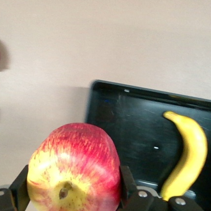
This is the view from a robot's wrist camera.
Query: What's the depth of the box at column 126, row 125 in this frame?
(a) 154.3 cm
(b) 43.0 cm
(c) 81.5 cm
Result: (b) 43.0 cm
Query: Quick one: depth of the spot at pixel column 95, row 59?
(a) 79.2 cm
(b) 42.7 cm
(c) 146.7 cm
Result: (b) 42.7 cm
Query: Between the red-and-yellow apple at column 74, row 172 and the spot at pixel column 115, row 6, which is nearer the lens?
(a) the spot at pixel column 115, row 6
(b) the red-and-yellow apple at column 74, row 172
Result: (b) the red-and-yellow apple at column 74, row 172
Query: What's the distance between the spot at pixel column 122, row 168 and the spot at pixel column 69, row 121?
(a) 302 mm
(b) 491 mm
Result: (a) 302 mm
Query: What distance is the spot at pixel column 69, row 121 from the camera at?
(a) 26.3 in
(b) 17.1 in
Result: (b) 17.1 in
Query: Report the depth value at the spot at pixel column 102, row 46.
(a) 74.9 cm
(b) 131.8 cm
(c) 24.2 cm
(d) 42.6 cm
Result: (d) 42.6 cm
